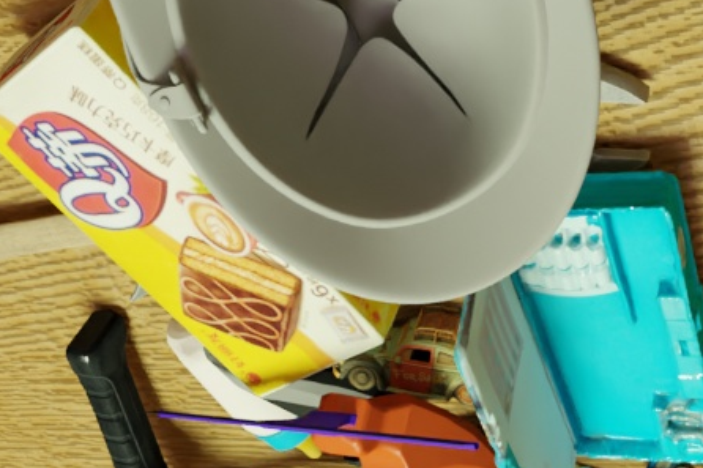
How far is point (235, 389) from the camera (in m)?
0.914
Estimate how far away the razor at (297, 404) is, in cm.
89.7
